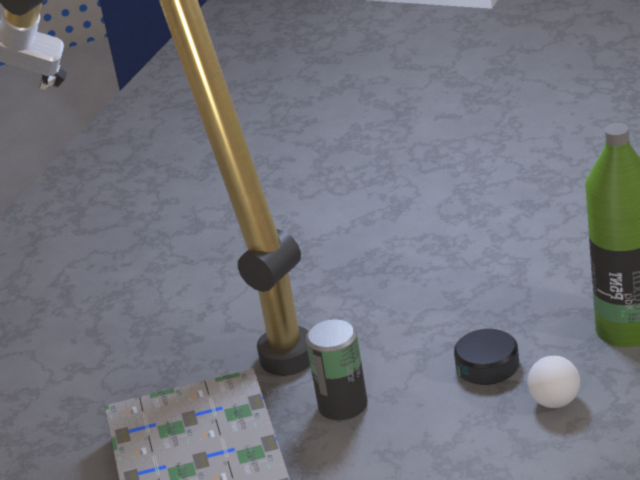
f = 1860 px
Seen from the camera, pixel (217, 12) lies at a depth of 3.48m.
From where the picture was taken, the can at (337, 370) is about 2.37m away.
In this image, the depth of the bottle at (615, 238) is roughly 2.37m.
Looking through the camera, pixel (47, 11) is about 4.84m away.
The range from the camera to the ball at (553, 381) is 2.34m.
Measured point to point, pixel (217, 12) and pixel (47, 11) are 1.46m apart.
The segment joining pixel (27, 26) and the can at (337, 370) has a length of 0.60m.
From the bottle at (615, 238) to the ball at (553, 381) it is 0.20m.
